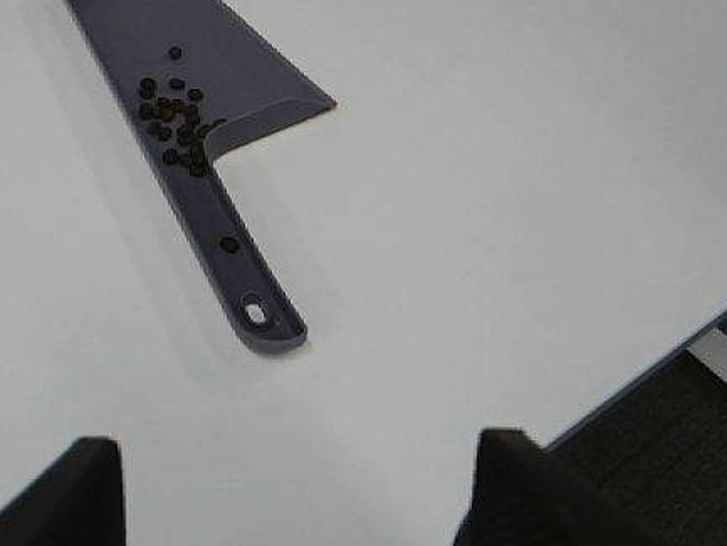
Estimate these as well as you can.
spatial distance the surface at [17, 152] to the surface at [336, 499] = 26.0 centimeters
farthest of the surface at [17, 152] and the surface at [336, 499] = the surface at [17, 152]
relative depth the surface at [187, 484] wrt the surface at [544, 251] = -6.9 centimeters
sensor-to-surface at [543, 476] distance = 10.3 centimeters
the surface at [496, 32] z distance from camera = 50.0 centimeters
